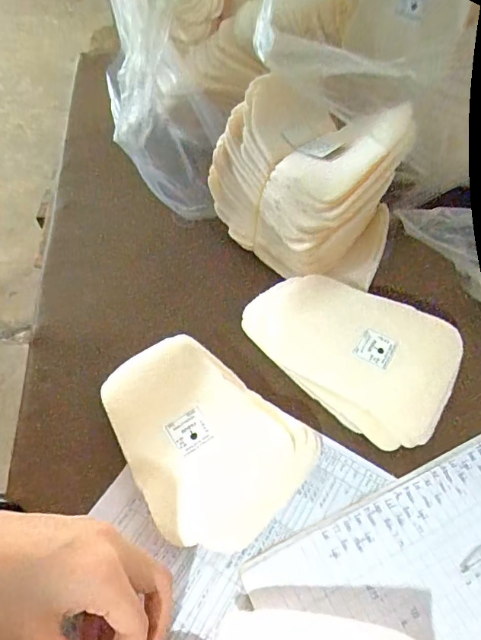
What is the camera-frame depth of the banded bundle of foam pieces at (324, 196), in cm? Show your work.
Opposite edges: (322, 108), (284, 278)
Physical size across the line of sight ≈ 14.4 cm
Size in the image = √((322 − 284)² + (278 − 108)²) = 174 px
Focal length ≈ 480 px
Depth = focal length × physical size / size in the image = 480 × 14.4 / 174 = 39.7 cm
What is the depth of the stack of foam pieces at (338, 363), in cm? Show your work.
Opposite edges: (245, 307), (448, 400)
Physical size across the line of sight ≈ 17.4 cm
Size in the image = √((448 − 245)² + (400 − 307)²) = 223 px
Depth = focal length × physical size / size in the image = 480 × 17.4 / 223 = 37.5 cm
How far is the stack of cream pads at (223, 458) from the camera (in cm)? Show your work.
Opposite edges: (105, 381), (277, 514)
Physical size across the line of sight ≈ 15.3 cm
Size in the image = √((277 − 105)² + (514 − 381)²) = 217 px
Depth = focal length × physical size / size in the image = 480 × 15.3 / 217 = 33.8 cm
